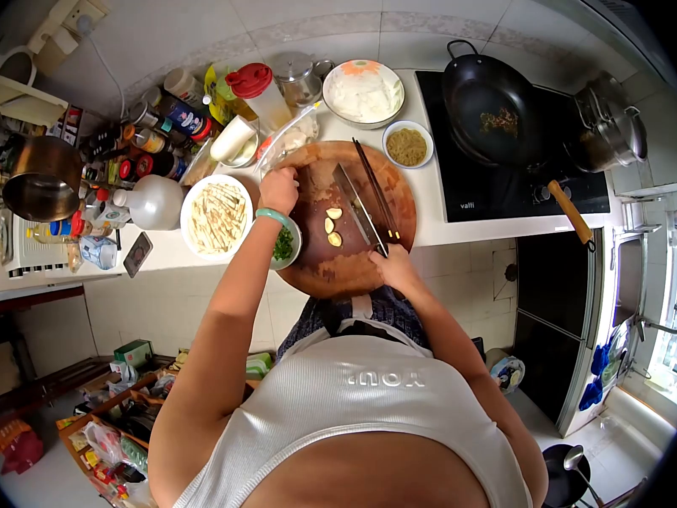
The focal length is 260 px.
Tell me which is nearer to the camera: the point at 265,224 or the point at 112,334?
the point at 265,224

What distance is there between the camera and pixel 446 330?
1.316 feet

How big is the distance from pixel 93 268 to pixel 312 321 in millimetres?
1088

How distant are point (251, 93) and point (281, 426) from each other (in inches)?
21.69

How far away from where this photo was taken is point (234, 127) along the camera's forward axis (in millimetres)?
544

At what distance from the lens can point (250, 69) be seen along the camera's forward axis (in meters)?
0.407

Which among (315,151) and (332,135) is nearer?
(315,151)

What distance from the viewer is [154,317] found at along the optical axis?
1.614 m

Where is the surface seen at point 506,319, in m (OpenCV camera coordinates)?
(1.126, 0.432, 1.429)

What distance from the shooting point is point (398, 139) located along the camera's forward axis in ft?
1.896

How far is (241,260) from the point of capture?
395 mm

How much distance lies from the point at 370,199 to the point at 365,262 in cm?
14.3

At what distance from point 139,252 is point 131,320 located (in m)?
1.511

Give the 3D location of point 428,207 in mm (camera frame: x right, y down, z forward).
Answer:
(234, -119, 641)

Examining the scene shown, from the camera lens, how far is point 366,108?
59.9cm

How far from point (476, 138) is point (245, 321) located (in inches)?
25.45

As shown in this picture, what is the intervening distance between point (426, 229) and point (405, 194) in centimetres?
12.6

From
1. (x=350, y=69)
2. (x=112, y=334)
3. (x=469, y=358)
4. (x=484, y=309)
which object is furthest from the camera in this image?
(x=112, y=334)

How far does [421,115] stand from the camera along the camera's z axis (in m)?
0.622

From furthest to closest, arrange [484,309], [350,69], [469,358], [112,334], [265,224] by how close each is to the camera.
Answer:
[112,334], [484,309], [350,69], [265,224], [469,358]

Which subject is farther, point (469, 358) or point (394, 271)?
point (394, 271)

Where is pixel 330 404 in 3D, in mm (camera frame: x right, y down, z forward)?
(-5, 142, 217)

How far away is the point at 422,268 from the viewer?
1470 millimetres
